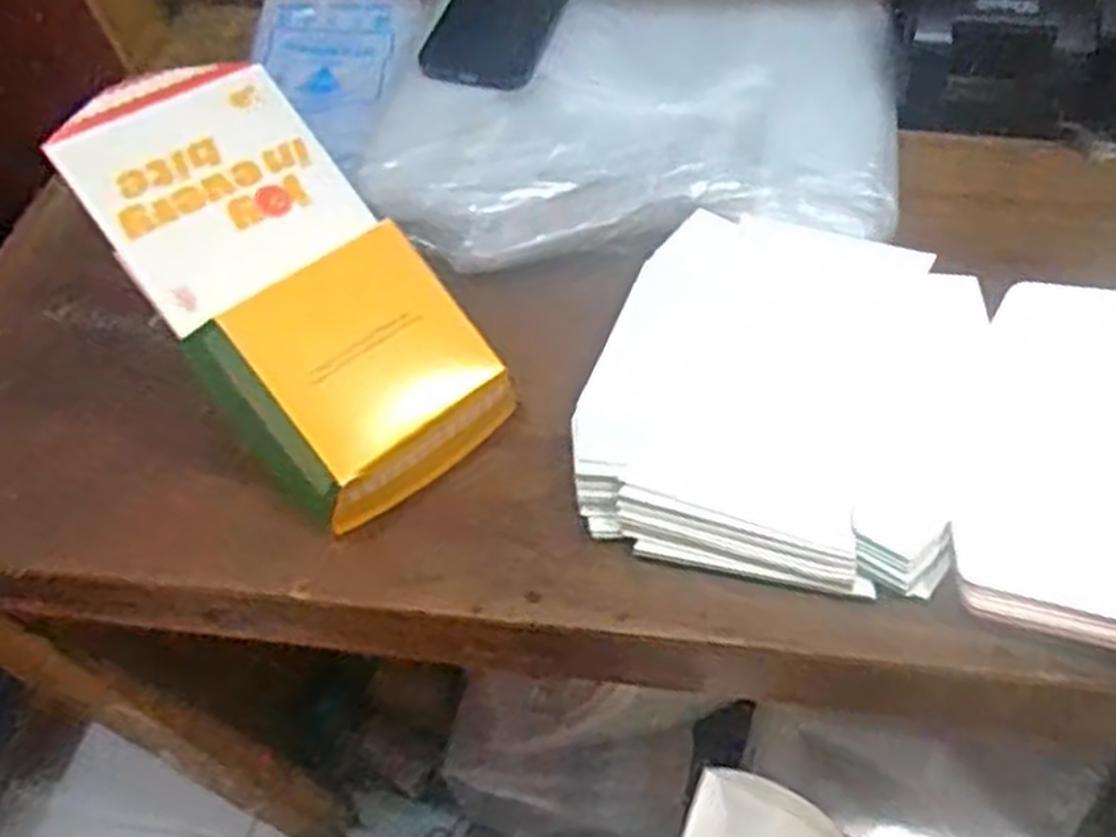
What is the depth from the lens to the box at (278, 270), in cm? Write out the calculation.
Edge pixels: (123, 81), (430, 485)
Real size parallel to the image plane ~ 24.3 cm
Apparent size = sqrt((430 - 123)**2 + (485 - 81)**2) = 507 px
Focal length ~ 1000 px
Distance = focal length * real size / apparent size = 1000 * 24.3 / 507 = 47.9 cm
